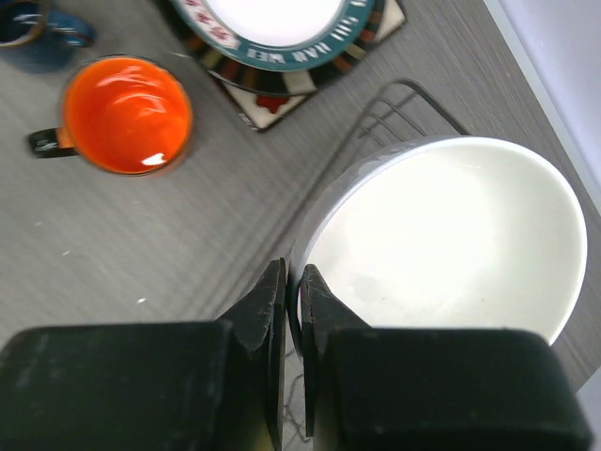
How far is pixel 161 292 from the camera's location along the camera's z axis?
0.364 metres

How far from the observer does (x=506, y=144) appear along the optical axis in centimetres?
12.1

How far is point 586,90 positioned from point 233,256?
47.2cm

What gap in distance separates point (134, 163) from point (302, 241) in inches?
10.67

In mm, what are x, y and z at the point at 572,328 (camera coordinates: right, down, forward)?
(386, 147, 519)

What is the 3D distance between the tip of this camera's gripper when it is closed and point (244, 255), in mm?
241

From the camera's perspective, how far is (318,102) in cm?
38.8

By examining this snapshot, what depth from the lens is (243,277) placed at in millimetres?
385

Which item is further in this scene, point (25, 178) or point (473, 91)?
point (473, 91)

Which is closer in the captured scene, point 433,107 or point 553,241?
point 553,241

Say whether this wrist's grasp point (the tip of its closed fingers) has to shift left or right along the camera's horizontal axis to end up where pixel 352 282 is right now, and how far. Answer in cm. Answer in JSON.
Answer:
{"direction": "right", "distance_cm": 2.7}

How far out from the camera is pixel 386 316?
0.595 feet

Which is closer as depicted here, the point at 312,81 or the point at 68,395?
the point at 68,395

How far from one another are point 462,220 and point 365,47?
26.1 cm

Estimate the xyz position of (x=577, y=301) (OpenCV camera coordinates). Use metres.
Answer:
(0.392, 0.108, 0.517)

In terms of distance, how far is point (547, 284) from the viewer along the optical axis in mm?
150

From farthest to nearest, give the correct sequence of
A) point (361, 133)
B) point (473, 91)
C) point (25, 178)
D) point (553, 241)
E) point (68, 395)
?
point (473, 91) → point (361, 133) → point (25, 178) → point (553, 241) → point (68, 395)

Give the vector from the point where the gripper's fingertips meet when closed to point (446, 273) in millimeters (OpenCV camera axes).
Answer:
(72, 6, 27)

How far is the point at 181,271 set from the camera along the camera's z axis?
1.205ft

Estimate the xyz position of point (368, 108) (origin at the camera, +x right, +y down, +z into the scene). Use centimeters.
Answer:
(7.3, -12.8, 40.4)

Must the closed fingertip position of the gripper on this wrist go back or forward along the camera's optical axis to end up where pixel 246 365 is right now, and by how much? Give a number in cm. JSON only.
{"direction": "back", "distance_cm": 10.1}

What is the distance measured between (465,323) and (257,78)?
272mm

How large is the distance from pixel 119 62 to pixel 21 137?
135 mm

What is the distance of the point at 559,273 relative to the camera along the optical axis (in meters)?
0.146

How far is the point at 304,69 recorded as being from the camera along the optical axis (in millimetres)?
343

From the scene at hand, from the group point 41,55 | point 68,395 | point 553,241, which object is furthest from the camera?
point 41,55

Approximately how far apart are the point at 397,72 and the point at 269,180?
0.621 feet
